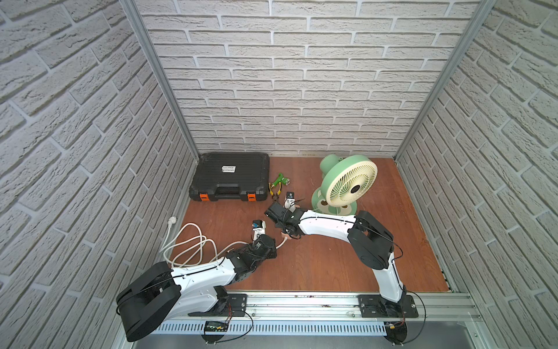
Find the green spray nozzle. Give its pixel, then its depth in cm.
(280, 178), 109.4 cm
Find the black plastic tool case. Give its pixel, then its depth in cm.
(220, 176), 106.2 cm
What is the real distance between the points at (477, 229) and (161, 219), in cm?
123.9
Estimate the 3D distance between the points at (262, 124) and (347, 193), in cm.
57.9
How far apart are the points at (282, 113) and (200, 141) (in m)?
0.502
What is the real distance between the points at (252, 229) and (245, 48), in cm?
69.3
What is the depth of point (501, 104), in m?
0.657
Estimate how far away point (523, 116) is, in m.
0.591
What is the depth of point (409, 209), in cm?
101.8
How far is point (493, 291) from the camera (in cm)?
68.8
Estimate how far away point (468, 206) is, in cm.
77.9
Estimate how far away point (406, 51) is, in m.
0.830
